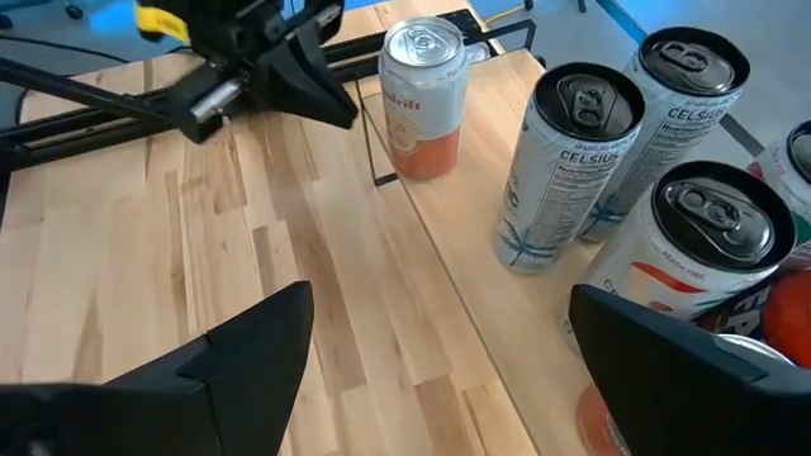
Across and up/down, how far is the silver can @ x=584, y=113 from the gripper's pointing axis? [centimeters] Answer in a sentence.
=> To line the gripper up with the silver can @ x=584, y=113 in its own frame, it should move 7 cm right and 4 cm up.
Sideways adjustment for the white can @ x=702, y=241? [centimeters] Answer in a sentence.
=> Measured sideways from the fingers, the position of the white can @ x=702, y=241 is 11 cm right.
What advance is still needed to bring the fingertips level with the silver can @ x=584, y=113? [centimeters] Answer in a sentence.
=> The silver can @ x=584, y=113 lies ahead of the gripper tips, along the gripper axis, by 11 cm.
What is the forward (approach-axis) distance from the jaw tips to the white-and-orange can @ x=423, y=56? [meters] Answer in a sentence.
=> The forward distance from the fingertips along the gripper's pointing direction to the white-and-orange can @ x=423, y=56 is 0.21 m.
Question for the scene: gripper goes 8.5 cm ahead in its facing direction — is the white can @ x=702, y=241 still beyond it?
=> Nope.
